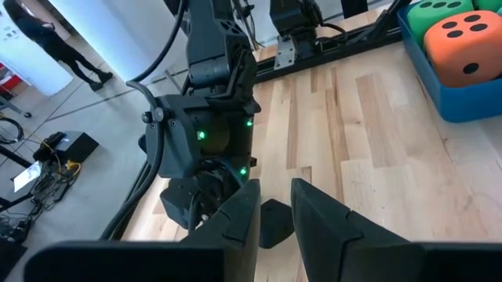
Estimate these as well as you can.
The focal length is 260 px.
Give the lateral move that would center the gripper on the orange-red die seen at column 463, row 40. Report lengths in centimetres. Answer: 26.2 cm right
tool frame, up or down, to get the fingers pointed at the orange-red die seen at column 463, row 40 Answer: up
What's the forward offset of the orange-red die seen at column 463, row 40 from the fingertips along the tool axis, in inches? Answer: ~10.1 in
